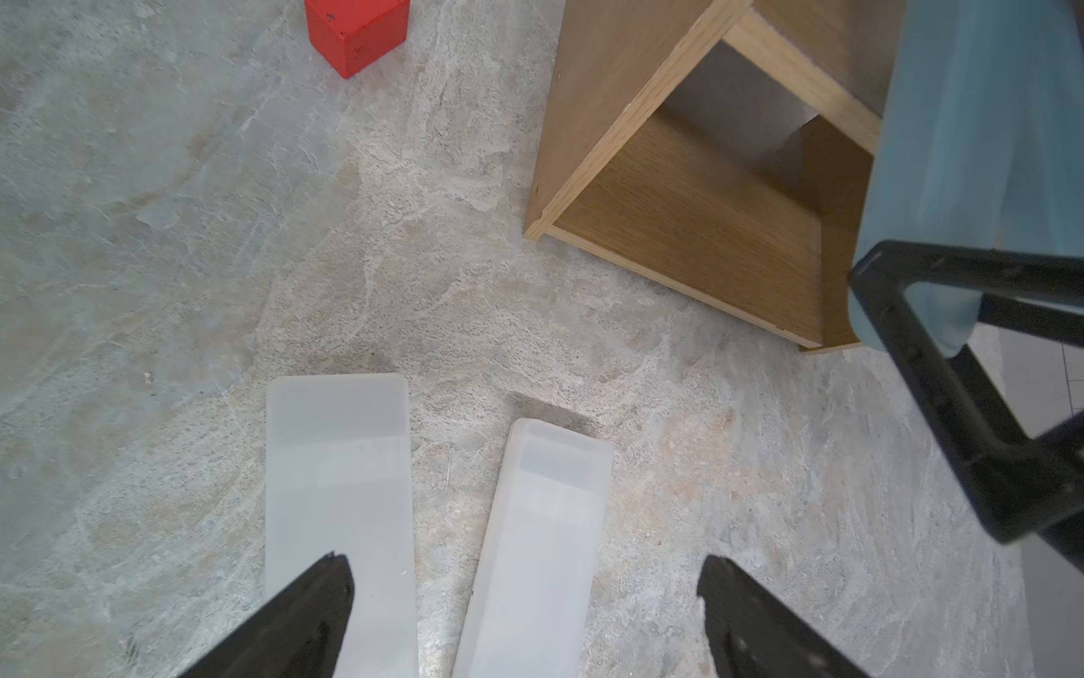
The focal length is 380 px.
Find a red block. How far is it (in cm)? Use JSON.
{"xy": [355, 29], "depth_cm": 21.9}
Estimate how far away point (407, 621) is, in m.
0.204
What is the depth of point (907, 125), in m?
0.138
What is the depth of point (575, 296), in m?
0.285
